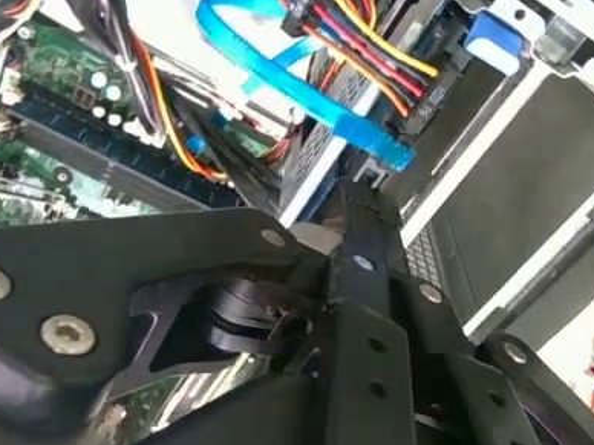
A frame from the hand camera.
Relative to the camera, the point at 115,139 is deeper than the point at 325,115 by 149 mm.
The camera's distance to the point at 486,399 comes out to 89 mm.
In this image, the depth of the point at 332,279 is roughly 112 mm.
The picture puts the point at 106,40 at a depth of 271 mm.
The actual distance between the point at 378,231 and the point at 106,40 is close to 186 mm.
The z-distance from the camera to the point at 49,20 is 329 mm.
The distance of the point at 486,399 from the point at 115,139 is about 291 mm.
